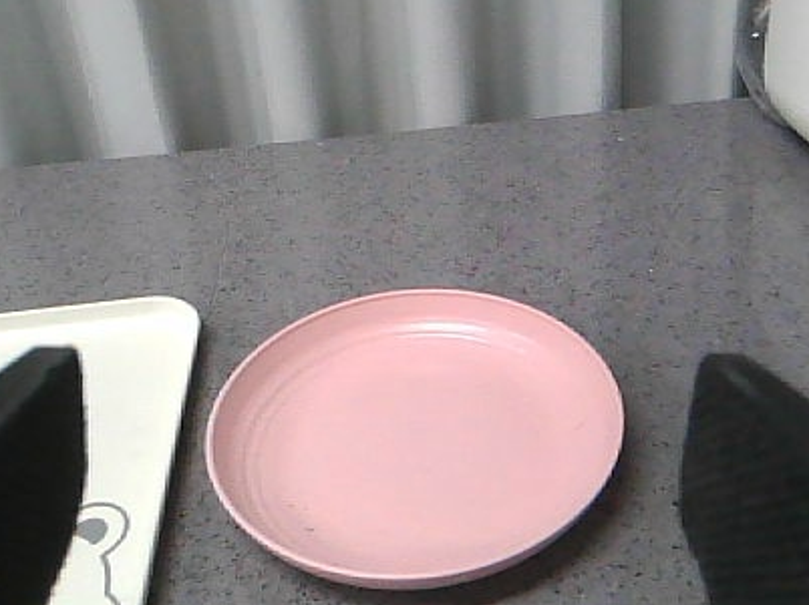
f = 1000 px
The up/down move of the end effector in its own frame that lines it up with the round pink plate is 22 centimetres down.
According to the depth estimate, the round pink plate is 49 centimetres from the camera.
